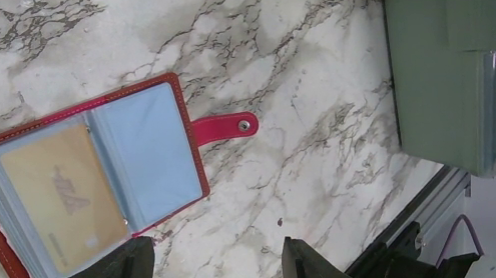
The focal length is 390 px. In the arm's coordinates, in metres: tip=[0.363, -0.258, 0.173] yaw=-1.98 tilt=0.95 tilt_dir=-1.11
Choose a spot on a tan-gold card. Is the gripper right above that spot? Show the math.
Tan-gold card: at (56, 175)
Going straight down, the gripper lands at: (77, 194)
Offset right in the image: about -0.012 m
Offset up in the image: about 0.013 m
Image right, in the arm's axes = (cos(yaw), sin(yaw)) = (cos(-1.98), sin(-1.98)) = (-0.398, -0.917)
Image up, in the arm's axes = (-sin(yaw), cos(yaw)) = (0.917, -0.398)
Move = offset right * image right + offset up * image up = -0.012 * (-0.398, -0.917) + 0.013 * (0.917, -0.398) = (0.017, 0.006) m
New position = tip + move = (0.363, -0.258) + (0.017, 0.006) = (0.380, -0.252) m
Distance to move = sqrt(0.017^2 + 0.006^2) = 0.018 m
Lined up (within 0.02 m)? 0.018 < 0.02, so yes
